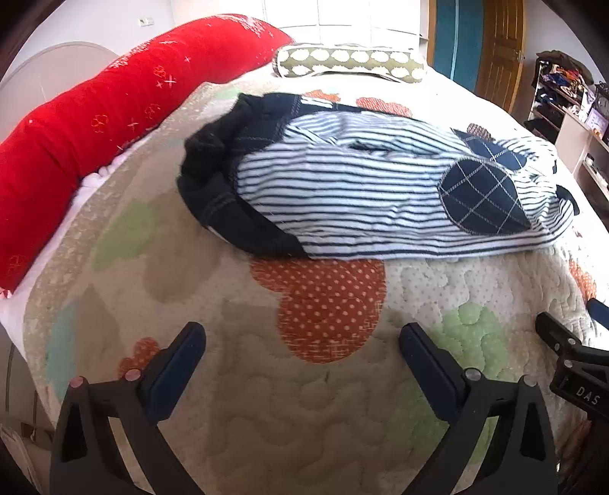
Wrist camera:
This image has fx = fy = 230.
The quilted bed cover near column 266, row 399 to the green patterned pillow near column 350, row 63, how far? (in inches) Roughly is fine.
Answer: 26
Is the surface at column 337, row 135 or the green patterned pillow near column 350, row 63 the nearer one?
Answer: surface at column 337, row 135
Camera-to-quilted bed cover near column 266, row 399 range? (in inches) Roughly is fine.
Answer: 4
Between the surface at column 468, row 111 and the surface at column 457, row 306, which is further from where the shot was taken?
Answer: surface at column 468, row 111
Let me know the depth of the surface at column 423, row 198. (in inches) Roughly is fine.
Answer: 6
